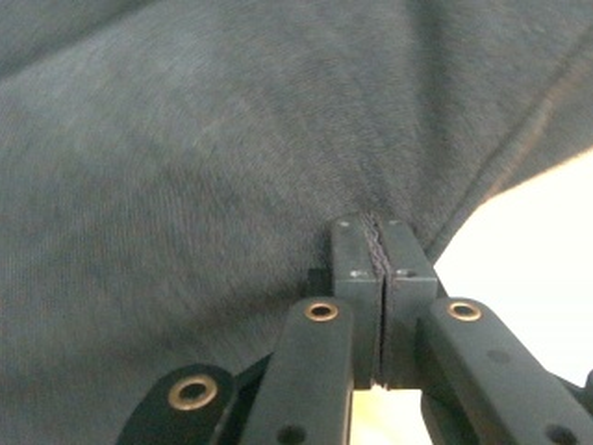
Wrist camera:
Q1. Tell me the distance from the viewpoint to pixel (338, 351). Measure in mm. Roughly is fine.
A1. 63 mm

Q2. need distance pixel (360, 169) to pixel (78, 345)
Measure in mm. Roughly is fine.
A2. 107 mm

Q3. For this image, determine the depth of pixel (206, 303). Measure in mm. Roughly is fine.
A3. 133 mm

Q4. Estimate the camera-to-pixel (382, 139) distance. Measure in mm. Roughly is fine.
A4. 130 mm

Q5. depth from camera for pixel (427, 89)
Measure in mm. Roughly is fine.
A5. 131 mm

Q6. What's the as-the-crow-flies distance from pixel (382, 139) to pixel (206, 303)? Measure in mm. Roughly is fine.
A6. 78 mm

